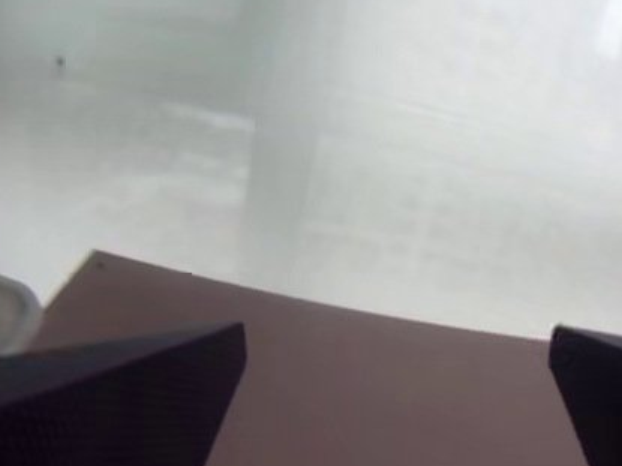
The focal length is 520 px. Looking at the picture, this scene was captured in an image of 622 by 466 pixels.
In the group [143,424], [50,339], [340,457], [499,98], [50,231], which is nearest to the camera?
[143,424]

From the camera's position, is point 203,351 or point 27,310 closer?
point 203,351

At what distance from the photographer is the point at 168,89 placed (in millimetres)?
621

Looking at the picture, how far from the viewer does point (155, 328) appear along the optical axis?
1.611 feet

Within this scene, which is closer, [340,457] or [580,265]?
[340,457]

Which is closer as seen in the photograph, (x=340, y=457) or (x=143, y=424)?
(x=143, y=424)

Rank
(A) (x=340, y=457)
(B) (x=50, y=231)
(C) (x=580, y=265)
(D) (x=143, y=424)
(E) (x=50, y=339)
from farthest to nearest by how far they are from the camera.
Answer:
1. (B) (x=50, y=231)
2. (C) (x=580, y=265)
3. (E) (x=50, y=339)
4. (A) (x=340, y=457)
5. (D) (x=143, y=424)

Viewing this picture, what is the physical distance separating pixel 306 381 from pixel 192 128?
35.1 centimetres

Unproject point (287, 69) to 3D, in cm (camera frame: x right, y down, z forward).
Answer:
(-3.2, -19.3, 59.5)

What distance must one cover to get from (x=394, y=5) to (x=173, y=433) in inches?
22.21

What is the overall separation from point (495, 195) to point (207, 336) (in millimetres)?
596

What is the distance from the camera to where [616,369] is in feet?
0.247

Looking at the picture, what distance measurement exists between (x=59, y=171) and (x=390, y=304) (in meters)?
0.517

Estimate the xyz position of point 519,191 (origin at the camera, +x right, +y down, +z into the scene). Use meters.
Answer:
(0.265, -0.053, 0.623)

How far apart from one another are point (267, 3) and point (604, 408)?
580mm

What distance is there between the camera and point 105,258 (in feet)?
1.886

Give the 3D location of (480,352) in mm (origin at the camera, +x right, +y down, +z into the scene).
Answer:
(183, 134, 537)

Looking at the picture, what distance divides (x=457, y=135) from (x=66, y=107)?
1.724ft

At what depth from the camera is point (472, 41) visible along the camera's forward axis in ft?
1.813

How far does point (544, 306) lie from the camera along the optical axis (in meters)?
0.688

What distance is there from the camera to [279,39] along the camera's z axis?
580 millimetres

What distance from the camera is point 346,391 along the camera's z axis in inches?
18.18

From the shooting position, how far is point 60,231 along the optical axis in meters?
0.736
